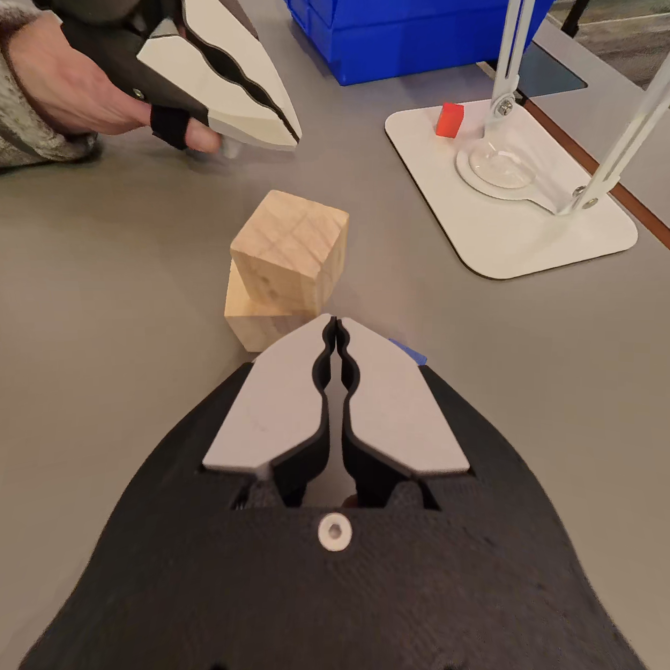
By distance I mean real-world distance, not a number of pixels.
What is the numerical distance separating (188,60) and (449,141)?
0.790ft

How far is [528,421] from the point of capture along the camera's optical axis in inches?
6.99

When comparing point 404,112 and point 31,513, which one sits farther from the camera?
point 404,112

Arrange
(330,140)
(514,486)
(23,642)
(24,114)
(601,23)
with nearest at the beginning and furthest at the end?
(514,486)
(23,642)
(24,114)
(330,140)
(601,23)

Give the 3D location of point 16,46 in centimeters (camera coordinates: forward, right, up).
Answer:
(17.9, -20.3, 18.4)

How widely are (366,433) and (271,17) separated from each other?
1.890 ft

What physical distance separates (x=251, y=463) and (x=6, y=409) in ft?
0.673

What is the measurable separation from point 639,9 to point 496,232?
14.022 feet

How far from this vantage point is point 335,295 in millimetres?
211

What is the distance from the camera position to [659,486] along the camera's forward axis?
16.4 cm

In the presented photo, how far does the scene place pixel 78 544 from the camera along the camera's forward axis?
0.468 ft

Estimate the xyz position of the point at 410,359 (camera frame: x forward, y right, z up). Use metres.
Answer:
(0.098, 0.026, -0.009)

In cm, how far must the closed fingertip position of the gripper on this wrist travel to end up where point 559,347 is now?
16.9

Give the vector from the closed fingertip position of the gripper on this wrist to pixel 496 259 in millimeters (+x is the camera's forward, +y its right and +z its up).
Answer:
(82, 130, 53)

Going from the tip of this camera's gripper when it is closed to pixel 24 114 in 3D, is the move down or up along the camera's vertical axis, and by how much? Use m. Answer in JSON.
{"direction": "up", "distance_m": 0.149}

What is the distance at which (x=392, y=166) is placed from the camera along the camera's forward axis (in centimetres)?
27.4

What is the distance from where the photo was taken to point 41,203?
23.6 cm

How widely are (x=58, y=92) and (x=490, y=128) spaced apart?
1.199ft

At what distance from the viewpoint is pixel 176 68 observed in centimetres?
16.0

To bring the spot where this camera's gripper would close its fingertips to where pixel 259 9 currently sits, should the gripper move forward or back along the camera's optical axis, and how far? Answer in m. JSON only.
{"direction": "forward", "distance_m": 0.257}

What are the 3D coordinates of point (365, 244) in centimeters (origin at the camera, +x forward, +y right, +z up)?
(23.2, 2.5, 7.5)

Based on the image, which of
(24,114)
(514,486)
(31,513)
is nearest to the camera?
(514,486)

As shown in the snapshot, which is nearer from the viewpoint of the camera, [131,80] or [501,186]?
[131,80]

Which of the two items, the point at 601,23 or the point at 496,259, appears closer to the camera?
the point at 496,259

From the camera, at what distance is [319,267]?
11.4cm

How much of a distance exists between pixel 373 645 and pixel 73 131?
1.157ft

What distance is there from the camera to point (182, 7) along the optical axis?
167 mm
